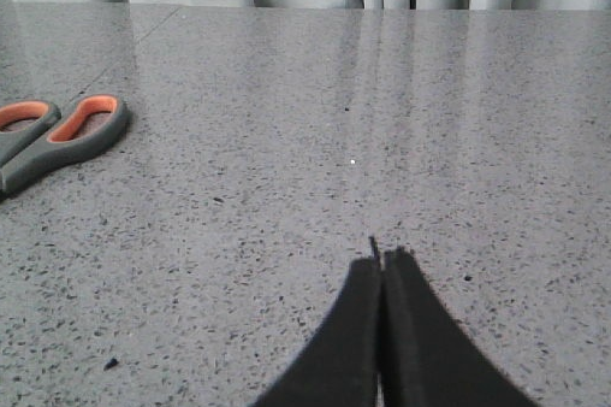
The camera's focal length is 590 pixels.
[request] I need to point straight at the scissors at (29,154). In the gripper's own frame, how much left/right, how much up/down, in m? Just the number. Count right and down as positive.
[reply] [-0.179, 0.043]
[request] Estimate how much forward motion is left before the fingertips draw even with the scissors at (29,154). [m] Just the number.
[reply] 0.185
